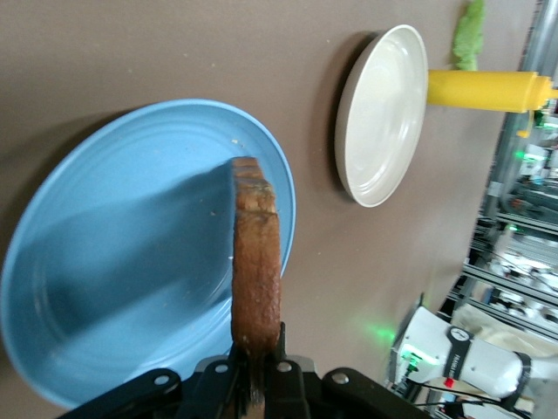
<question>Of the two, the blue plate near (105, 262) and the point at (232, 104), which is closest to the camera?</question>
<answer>The blue plate near (105, 262) is closer to the camera.</answer>
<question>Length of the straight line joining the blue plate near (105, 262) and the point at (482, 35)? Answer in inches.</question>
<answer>I get 30.1 in.</answer>
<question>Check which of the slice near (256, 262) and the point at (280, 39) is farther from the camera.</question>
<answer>I'd go with the point at (280, 39).</answer>
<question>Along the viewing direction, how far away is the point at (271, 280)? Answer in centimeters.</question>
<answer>It's about 12.8 cm away.</answer>
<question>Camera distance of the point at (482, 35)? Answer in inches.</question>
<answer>Roughly 25.5 in.</answer>
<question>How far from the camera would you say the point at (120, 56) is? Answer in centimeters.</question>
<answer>Around 17.3 cm.</answer>
